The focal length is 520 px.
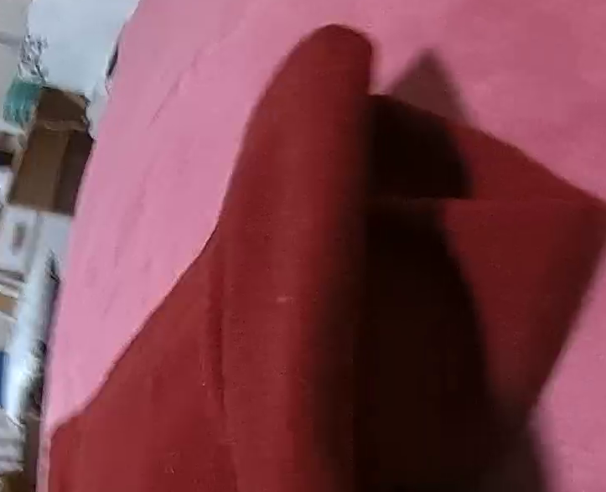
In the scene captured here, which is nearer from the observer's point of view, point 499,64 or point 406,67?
point 499,64

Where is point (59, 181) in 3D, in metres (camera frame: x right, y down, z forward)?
(-1.035, -0.322, 2.029)

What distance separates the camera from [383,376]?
91 mm

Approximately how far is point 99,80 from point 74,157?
36.3cm

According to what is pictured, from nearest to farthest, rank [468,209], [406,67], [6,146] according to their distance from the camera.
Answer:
[468,209], [406,67], [6,146]

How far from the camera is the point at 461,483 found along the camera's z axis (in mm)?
84

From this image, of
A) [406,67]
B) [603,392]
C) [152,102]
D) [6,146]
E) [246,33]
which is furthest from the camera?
[6,146]

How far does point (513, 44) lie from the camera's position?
0.098m

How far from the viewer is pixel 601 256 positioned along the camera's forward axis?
7.3 centimetres

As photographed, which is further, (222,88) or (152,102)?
(152,102)

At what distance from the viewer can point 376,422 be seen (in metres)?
0.088

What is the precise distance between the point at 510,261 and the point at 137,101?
1.977ft

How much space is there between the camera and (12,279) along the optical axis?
5.733 feet

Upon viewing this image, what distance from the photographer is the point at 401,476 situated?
86mm

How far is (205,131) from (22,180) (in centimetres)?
202.7

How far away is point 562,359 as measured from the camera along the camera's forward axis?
0.245 ft

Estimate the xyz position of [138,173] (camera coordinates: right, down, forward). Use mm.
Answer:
(-141, -67, 429)

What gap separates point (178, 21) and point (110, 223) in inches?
9.09

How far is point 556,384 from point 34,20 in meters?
2.167

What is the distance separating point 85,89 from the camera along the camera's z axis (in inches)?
81.05

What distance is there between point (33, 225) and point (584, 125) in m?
2.121

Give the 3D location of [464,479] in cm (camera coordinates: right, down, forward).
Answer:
(3.0, 4.2, 8.3)
